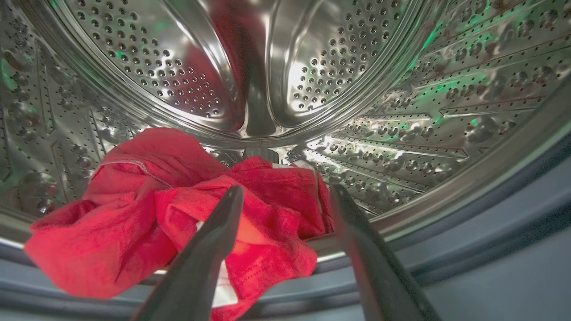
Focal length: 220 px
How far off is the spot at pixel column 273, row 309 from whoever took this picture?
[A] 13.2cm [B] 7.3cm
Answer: [A] 13.2cm
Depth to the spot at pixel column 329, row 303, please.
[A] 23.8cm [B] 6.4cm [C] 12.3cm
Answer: [C] 12.3cm
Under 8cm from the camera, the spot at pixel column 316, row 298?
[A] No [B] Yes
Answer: [A] No
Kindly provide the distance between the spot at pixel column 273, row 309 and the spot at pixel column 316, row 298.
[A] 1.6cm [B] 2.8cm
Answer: [B] 2.8cm
